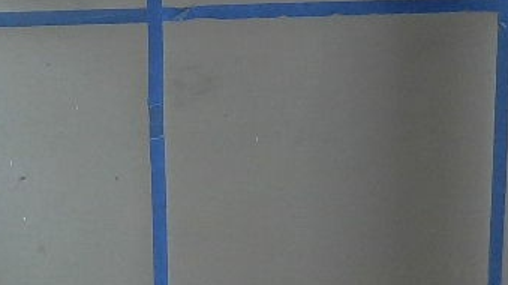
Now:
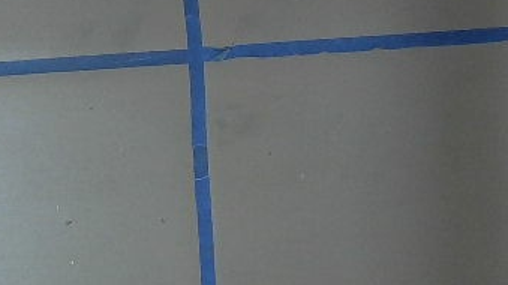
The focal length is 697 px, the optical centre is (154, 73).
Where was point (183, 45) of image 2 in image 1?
[142, 4]
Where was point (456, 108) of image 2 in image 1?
[411, 77]
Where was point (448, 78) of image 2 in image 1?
[405, 46]
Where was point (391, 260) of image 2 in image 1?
[341, 224]
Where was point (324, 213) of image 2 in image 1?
[277, 176]
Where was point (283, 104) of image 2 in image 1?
[241, 66]
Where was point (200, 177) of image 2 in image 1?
[155, 137]
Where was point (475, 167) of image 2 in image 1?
[428, 135]
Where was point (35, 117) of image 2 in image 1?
out of view
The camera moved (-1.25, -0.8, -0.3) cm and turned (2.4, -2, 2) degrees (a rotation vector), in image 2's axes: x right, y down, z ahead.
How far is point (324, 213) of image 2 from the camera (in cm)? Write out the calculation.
In image 1: (277, 176)
Lens distortion: small
With the camera's turn undone = (277, 176) rotated by (-2.4, 2, -2) degrees = (307, 202)
Shift in x = 307 - 324 = -17 px
Pixels from centre = 307 - 154 = 153 px
Depth = (focal length * move right - pixels from centre * move ahead) / shift = (697 * (-1.25) - 153 * (-0.3)) / (-17) = (-871.25 - (-45.9)) / (-17) = -825.35 / (-17) = 48.6 cm
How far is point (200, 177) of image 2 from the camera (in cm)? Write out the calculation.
In image 1: (155, 137)
Lens distortion: small
With the camera's turn undone = (155, 137) rotated by (-2.4, 2, -2) degrees = (182, 166)
Shift in x = 182 - 200 = -18 px
Pixels from centre = 182 - 154 = 28 px
Depth = (focal length * move right - pixels from centre * move ahead) / shift = (697 * (-1.25) - 28 * (-0.3)) / (-18) = (-871.25 - (-8.4)) / (-18) = -862.85 / (-18) = 47.9 cm
